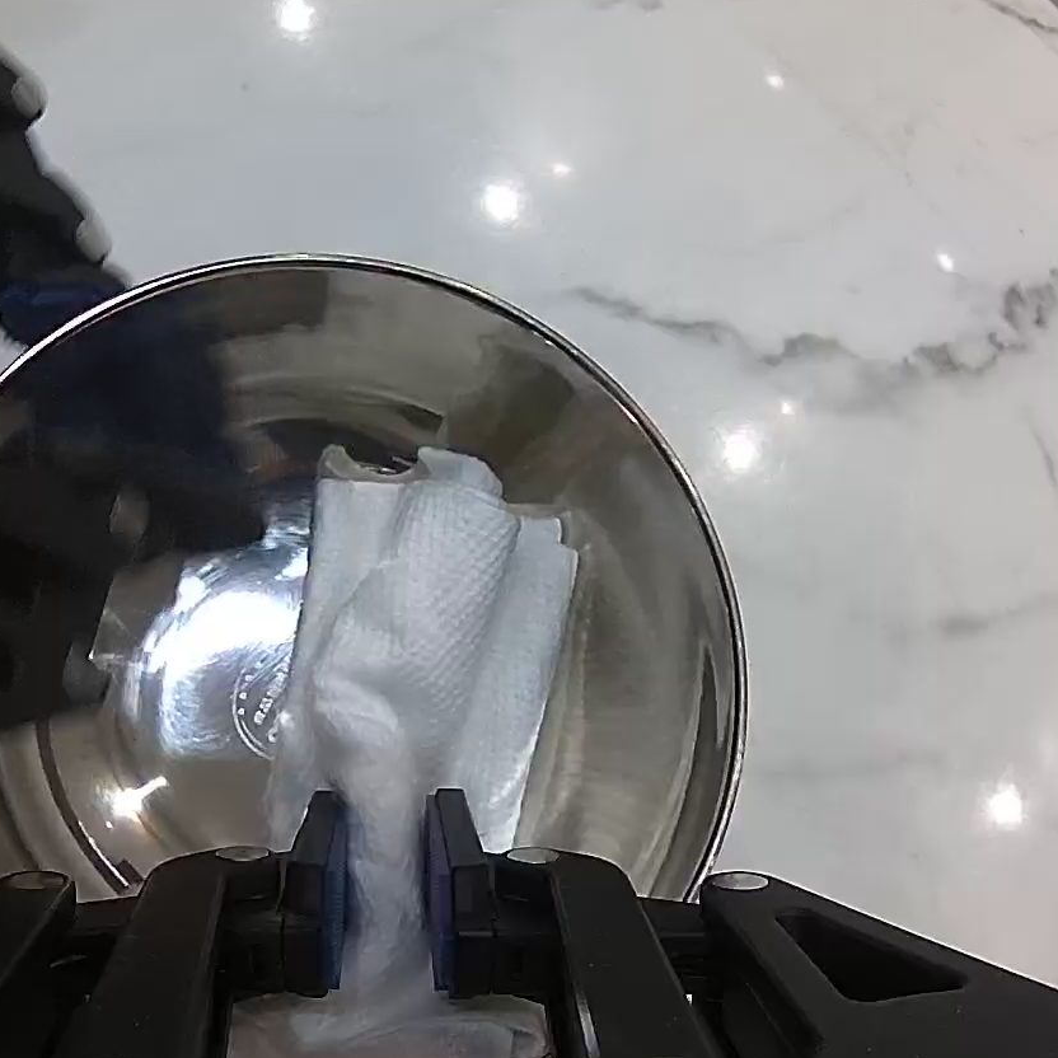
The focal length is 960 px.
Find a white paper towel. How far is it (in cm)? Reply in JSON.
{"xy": [436, 595], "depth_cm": 15.1}
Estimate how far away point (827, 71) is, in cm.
36.4
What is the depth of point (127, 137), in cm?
32.7
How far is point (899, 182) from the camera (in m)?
0.351
